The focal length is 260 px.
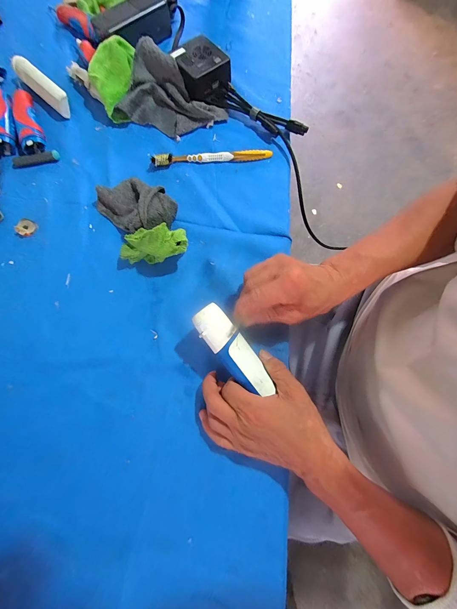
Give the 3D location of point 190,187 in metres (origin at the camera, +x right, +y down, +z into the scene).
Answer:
(-0.057, -0.178, 0.393)

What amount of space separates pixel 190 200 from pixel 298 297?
9.02 inches

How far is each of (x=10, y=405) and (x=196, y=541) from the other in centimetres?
26.5

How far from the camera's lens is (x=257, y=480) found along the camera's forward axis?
292 millimetres

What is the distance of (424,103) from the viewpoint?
1225 mm

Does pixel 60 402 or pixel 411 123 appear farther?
pixel 411 123

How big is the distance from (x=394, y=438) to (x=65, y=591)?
0.378 meters

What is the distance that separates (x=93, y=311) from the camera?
0.343m

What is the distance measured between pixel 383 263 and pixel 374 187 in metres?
1.037

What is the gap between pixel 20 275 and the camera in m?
0.358

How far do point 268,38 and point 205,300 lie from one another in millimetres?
507

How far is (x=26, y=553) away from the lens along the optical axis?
0.891ft

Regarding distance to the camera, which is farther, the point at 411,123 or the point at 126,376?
the point at 411,123

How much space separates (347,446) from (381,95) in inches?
61.48

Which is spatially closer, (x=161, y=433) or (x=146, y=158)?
(x=161, y=433)

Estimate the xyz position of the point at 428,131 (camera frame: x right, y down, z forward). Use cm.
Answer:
(87.3, -75.8, 113.1)

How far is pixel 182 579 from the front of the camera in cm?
27.0

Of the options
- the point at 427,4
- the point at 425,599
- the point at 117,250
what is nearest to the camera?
the point at 425,599

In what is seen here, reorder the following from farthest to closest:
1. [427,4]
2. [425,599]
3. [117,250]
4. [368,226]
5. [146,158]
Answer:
[427,4] > [368,226] > [146,158] > [117,250] > [425,599]

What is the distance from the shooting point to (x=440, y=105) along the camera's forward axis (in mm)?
1170

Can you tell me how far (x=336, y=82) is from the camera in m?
1.213

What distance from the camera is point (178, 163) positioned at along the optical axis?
1.327 ft

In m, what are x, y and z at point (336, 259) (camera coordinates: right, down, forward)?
(0.132, -0.055, 0.316)
